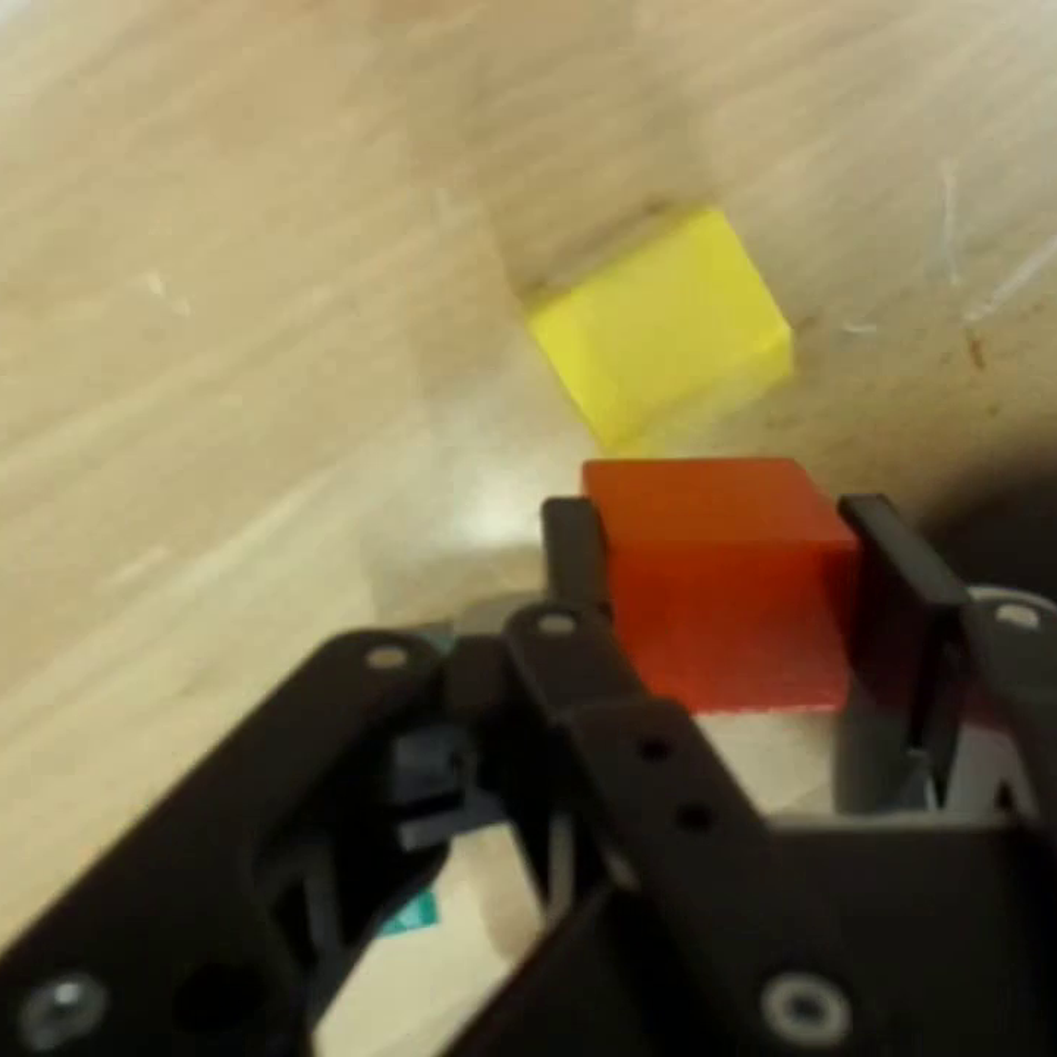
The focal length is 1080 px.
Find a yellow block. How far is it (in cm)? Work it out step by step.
Location: (661, 335)
Opposite edges: (569, 392), (762, 282)
Apparent size = √((762 − 569)² + (392 − 282)²) = 222 px
Actual size ≈ 4.0 cm
Depth = focal length × actual size ÷ apparent size = 1080 × 4.0 ÷ 222 = 19.5 cm
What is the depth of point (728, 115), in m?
0.211
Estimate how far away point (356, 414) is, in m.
0.226
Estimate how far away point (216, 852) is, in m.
0.089
